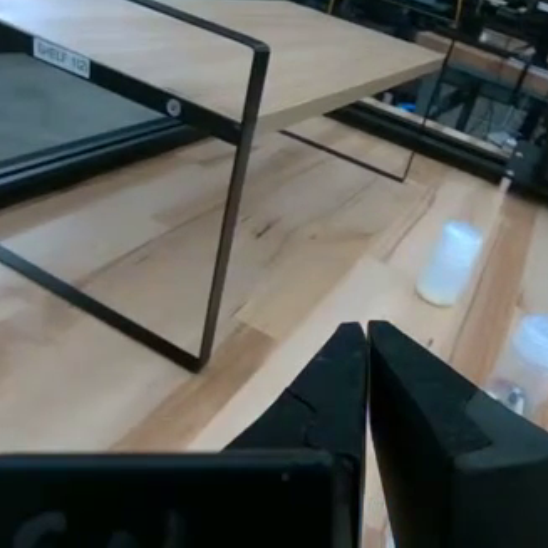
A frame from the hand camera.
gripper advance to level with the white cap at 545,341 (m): 0.185
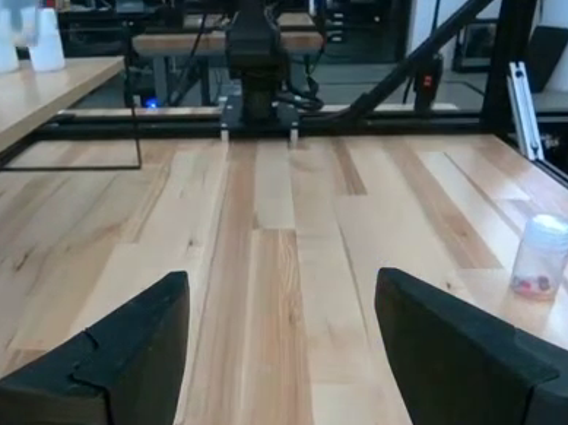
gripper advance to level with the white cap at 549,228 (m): 0.229
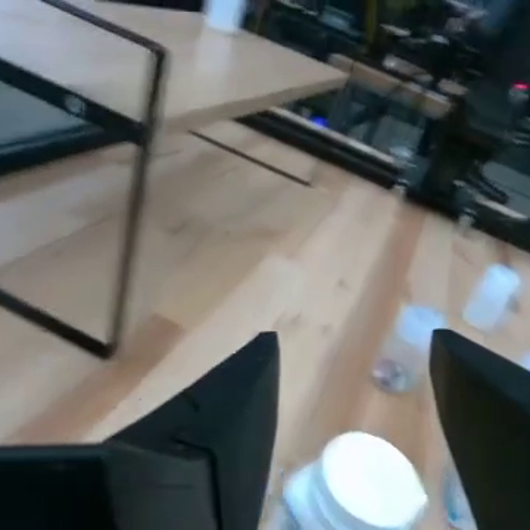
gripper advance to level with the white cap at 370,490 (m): 0.038
